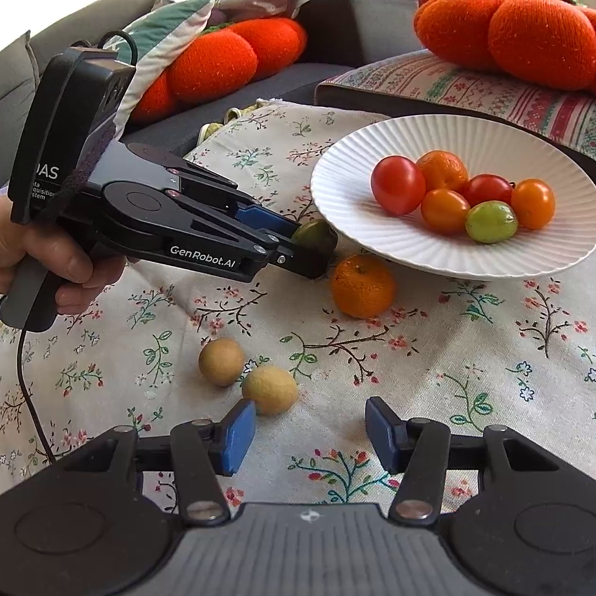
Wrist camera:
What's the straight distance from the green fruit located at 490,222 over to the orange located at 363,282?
Looks like 9.1 cm.
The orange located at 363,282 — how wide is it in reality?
About 3.6 cm.
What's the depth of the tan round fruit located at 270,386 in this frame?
Depth: 17.1 cm.
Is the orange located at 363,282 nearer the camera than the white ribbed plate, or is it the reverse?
the orange
